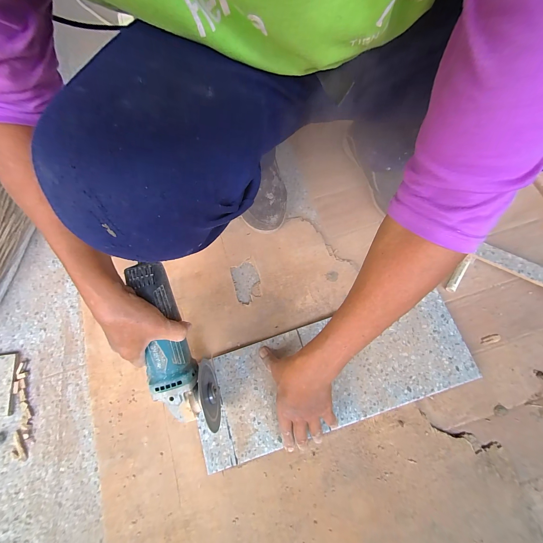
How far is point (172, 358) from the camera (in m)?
0.351
